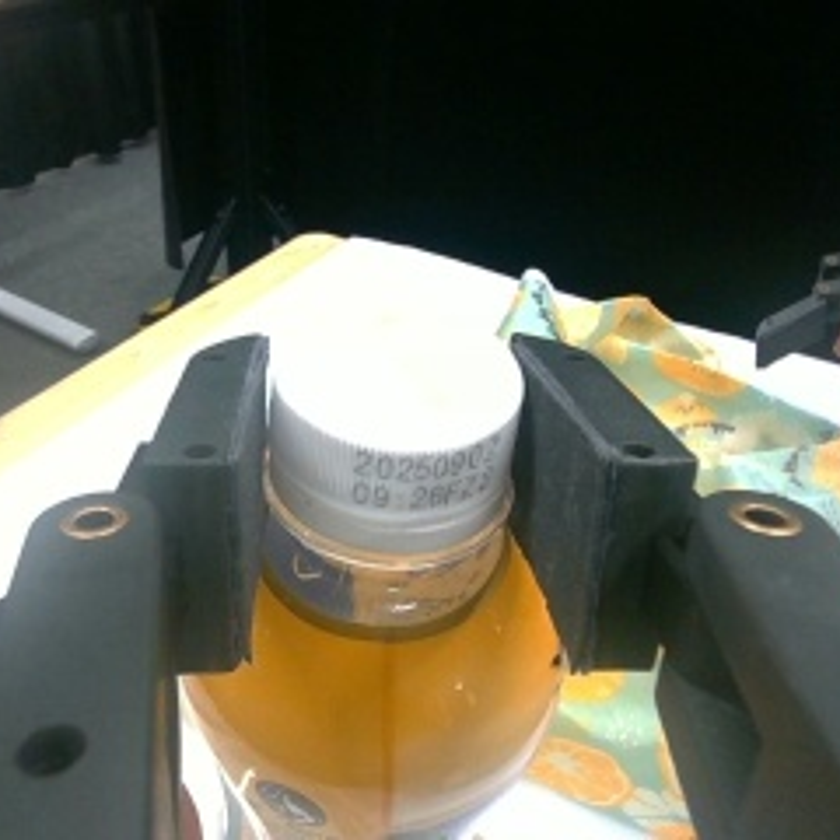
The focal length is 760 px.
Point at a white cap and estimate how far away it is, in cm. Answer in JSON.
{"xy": [393, 418], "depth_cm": 8.6}
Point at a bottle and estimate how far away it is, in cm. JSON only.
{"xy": [372, 726], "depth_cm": 9.4}
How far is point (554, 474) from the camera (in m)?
0.087
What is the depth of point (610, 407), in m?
0.085
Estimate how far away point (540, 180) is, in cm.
129.8
